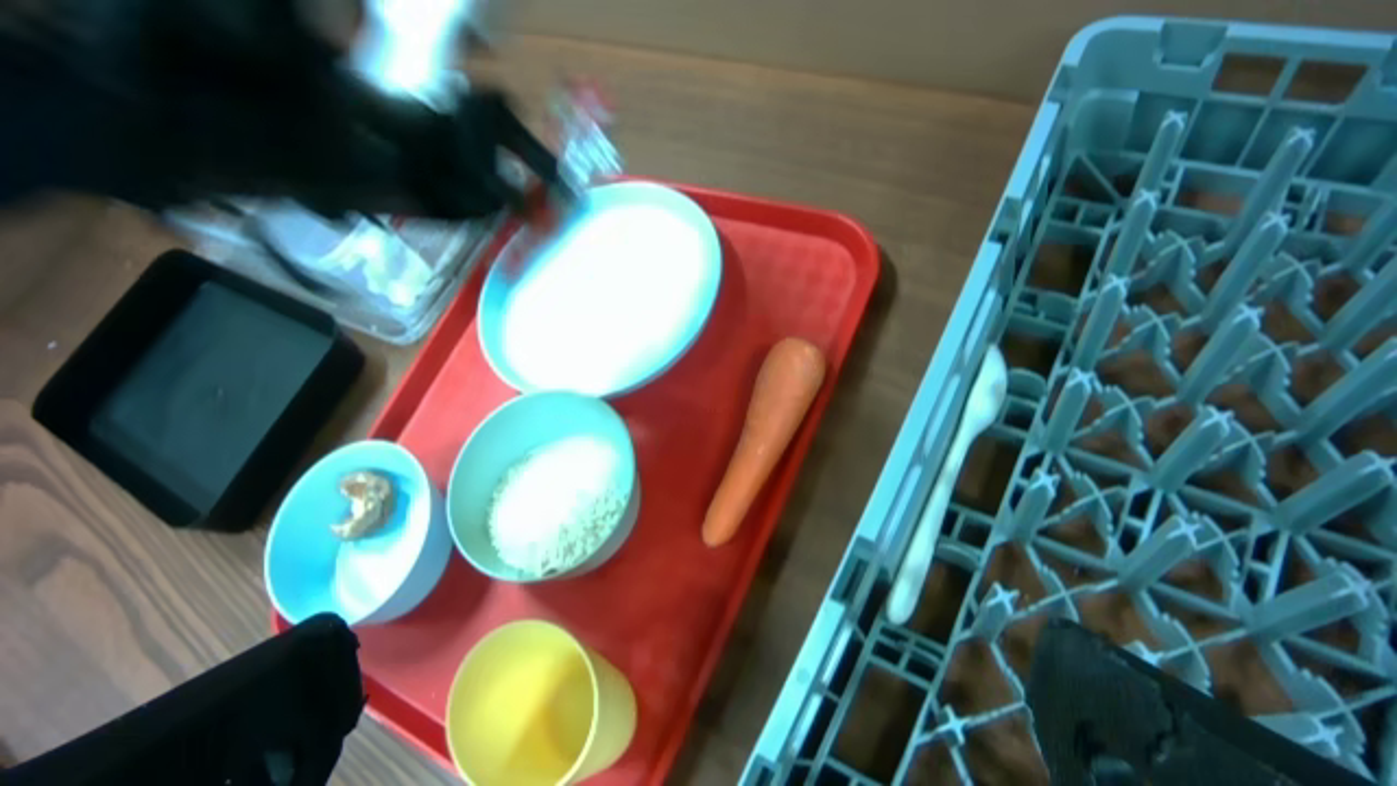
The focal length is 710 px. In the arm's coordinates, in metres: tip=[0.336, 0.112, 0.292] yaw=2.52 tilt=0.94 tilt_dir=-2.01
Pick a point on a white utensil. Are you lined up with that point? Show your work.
White utensil: at (992, 380)
Going straight down, the gripper lands at: (834, 734)
Gap right in the image ~ 0.097 m
Gap up in the image ~ 0.167 m
Image right, in the arm's axes = (cos(yaw), sin(yaw)) = (cos(2.52), sin(2.52)) = (-0.813, 0.582)
Image up, in the arm's axes = (-sin(yaw), cos(yaw)) = (-0.582, -0.813)
Move = gap right * image right + gap up * image up = 0.097 * (-0.813, 0.582) + 0.167 * (-0.582, -0.813) = (-0.176, -0.079) m
New position = tip + move = (0.336, 0.112) + (-0.176, -0.079) = (0.160, 0.033) m
Length of the move = sqrt((-0.176)**2 + (-0.079)**2) = 0.193 m
Lined up (within 0.02 m)? 0.193 >= 0.02, so no
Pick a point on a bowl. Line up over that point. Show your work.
Bowl: at (365, 579)
Going straight down, the gripper lands at: (834, 734)
Gap right in the image ~ -0.295 m
Gap up in the image ~ 0.090 m
Image right, in the arm's axes = (cos(yaw), sin(yaw)) = (cos(2.52), sin(2.52)) = (-0.813, 0.582)
Image up, in the arm's axes = (-sin(yaw), cos(yaw)) = (-0.582, -0.813)
Move = gap right * image right + gap up * image up = -0.295 * (-0.813, 0.582) + 0.090 * (-0.582, -0.813) = (0.187, -0.245) m
New position = tip + move = (0.336, 0.112) + (0.187, -0.245) = (0.523, -0.133) m
Length of the move = sqrt(0.187**2 + (-0.245)**2) = 0.308 m
Lined up before moving (within 0.02 m)? 0.308 >= 0.02, so no
